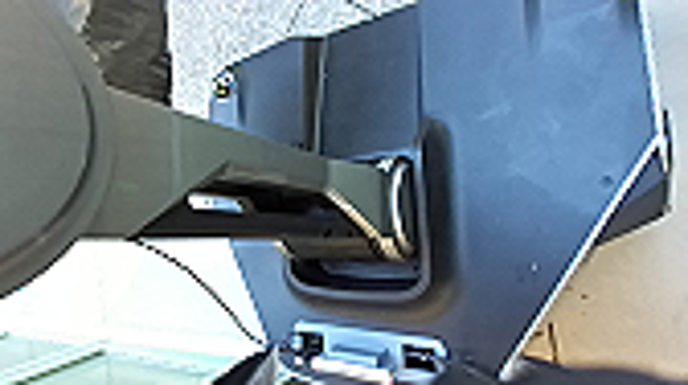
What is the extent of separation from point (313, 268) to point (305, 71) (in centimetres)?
31.1

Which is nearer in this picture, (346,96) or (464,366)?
(464,366)

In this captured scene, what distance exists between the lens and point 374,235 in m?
0.38

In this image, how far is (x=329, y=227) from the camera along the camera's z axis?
34.4cm

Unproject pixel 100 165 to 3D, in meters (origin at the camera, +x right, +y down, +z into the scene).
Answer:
(-0.097, -0.011, 0.148)

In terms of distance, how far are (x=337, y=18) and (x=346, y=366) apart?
2.283 ft

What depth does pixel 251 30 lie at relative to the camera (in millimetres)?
954

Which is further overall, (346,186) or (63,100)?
(346,186)

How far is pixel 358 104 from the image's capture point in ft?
1.82

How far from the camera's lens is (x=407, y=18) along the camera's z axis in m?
0.52

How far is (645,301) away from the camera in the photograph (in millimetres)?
565

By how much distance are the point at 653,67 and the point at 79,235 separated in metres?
0.47

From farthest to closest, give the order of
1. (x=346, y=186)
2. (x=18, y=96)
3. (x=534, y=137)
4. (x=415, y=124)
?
(x=415, y=124)
(x=534, y=137)
(x=346, y=186)
(x=18, y=96)

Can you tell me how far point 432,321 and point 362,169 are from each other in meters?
0.20

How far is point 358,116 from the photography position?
21.70 inches

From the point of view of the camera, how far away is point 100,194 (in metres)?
0.15

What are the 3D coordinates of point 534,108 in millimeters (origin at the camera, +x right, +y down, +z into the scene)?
(210, -93, 409)

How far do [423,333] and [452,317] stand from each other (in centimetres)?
4.1

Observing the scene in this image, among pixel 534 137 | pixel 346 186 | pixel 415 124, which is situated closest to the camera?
pixel 346 186

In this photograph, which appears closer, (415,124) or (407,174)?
(407,174)

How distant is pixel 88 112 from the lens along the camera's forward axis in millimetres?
143

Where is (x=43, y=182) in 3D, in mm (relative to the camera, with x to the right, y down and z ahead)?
(-103, -4, 127)
